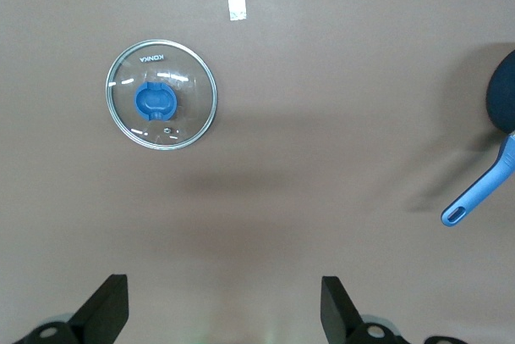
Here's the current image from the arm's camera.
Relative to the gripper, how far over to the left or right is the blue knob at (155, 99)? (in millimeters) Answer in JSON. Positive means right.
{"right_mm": -128}
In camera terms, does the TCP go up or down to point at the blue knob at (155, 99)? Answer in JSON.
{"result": "up"}
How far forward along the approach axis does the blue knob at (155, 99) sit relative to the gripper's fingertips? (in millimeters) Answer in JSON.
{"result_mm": 339}
